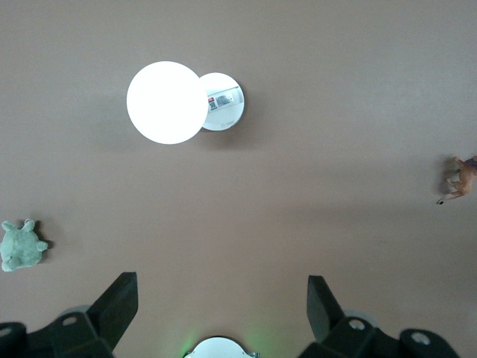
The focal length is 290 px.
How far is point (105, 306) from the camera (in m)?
0.117
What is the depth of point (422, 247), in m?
0.684
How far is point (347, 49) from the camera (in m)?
0.607
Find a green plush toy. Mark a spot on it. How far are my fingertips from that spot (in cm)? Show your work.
Where the fingertips would meet: at (222, 291), depth ~ 16.4 cm
Green plush toy: at (22, 249), depth ~ 66.6 cm
Ahead = object depth - fingertip depth = 66.6 - 16.4 = 50.2 cm
Right of the fingertips ~ -49.8 cm
Down from the fingertips ~ 9.4 cm
Straight-line distance = sqrt(ahead**2 + right**2 + down**2) = sqrt(50.2**2 + (-49.8)**2 + 9.4**2) = 71.3 cm
